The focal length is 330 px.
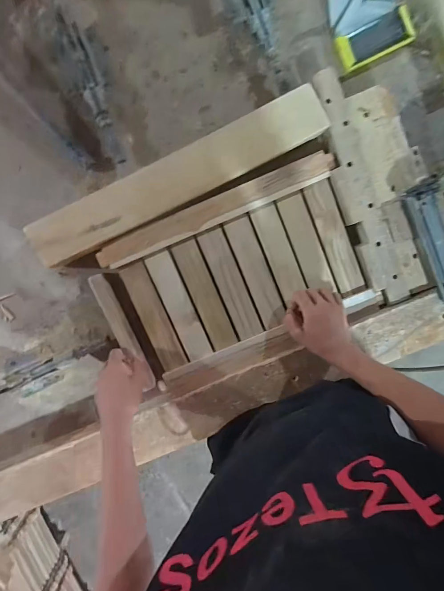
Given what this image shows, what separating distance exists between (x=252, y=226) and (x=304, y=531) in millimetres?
456

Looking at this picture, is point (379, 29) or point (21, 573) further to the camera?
point (21, 573)

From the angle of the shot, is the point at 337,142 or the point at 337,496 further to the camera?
the point at 337,142

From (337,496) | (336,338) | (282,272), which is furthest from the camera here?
(282,272)

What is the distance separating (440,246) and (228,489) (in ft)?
1.655

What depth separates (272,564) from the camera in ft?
0.722

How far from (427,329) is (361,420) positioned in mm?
297

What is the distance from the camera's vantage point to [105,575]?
381 mm

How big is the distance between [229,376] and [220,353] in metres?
0.046

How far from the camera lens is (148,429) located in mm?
604

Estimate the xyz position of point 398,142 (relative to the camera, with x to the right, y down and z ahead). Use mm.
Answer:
(299, -259, 556)

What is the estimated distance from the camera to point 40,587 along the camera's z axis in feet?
4.069

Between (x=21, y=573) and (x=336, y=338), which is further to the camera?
(x=21, y=573)

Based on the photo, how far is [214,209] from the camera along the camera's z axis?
57.1 cm

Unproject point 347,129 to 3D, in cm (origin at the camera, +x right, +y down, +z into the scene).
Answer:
(21.1, -28.0, 55.2)

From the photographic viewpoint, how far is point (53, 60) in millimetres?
560

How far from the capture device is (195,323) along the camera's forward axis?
0.609m

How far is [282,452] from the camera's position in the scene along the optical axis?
1.216 feet

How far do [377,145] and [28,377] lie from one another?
74.3 centimetres

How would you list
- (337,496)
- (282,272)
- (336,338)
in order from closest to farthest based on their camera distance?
1. (337,496)
2. (336,338)
3. (282,272)

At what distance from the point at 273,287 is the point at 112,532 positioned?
43.4 cm

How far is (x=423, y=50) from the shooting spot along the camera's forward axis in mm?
568

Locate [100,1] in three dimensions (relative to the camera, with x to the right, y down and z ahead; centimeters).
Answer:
(-20.1, -48.7, 54.3)
